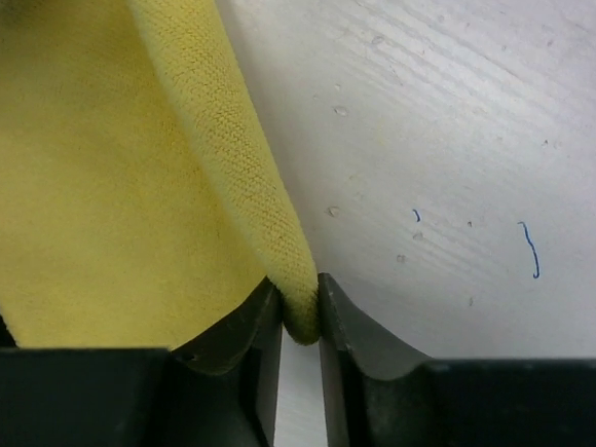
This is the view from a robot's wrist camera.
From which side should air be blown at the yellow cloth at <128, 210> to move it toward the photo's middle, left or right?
left
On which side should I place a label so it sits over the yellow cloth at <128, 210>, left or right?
left
